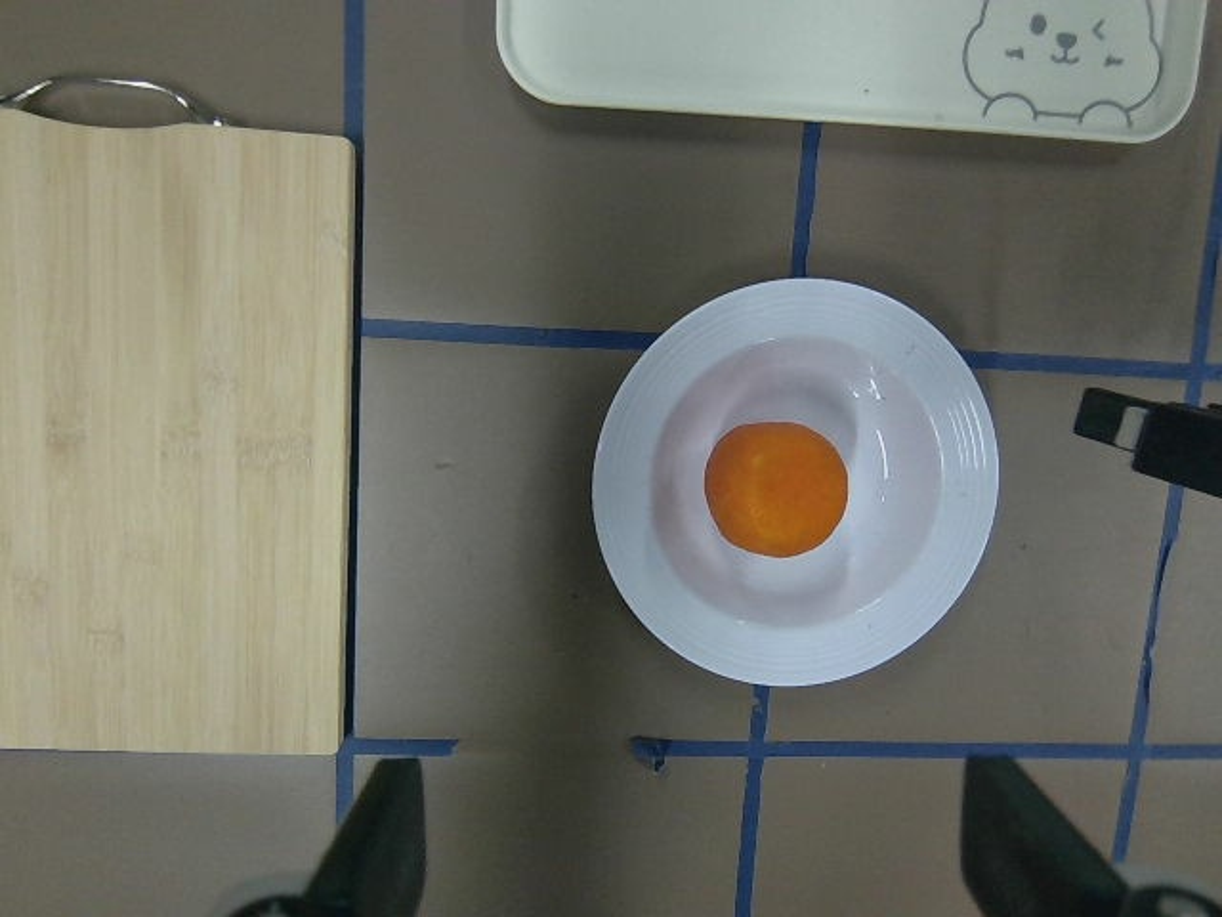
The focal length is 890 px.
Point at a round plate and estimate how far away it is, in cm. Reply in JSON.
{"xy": [833, 358], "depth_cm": 48.0}
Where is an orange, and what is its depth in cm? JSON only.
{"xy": [774, 476], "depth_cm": 43.6}
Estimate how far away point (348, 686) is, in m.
0.503
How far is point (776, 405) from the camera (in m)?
0.496
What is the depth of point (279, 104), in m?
0.453
